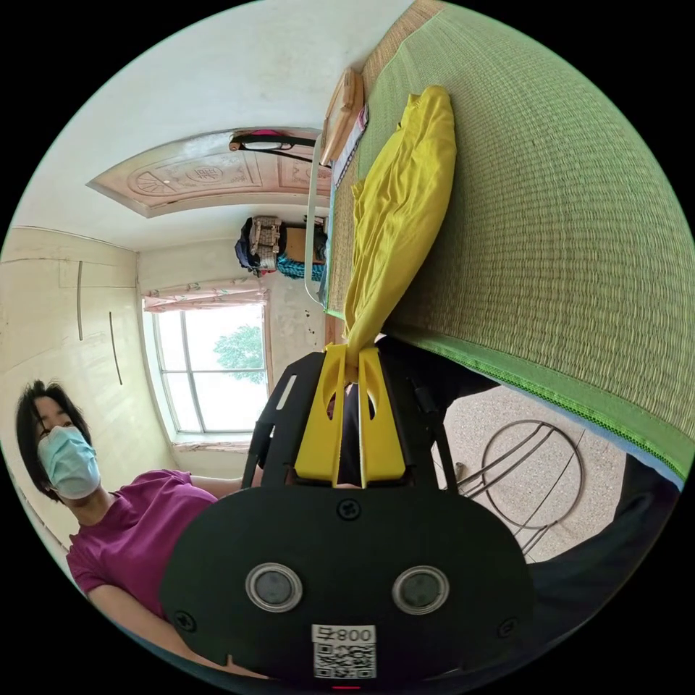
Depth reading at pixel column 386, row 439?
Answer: Around 0.07 meters.
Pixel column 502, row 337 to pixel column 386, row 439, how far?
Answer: Around 0.16 meters.
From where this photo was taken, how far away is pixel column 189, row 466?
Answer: Around 2.86 meters.
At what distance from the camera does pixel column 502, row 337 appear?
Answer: Around 0.16 meters.
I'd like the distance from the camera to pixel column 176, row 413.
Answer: Around 2.98 meters.
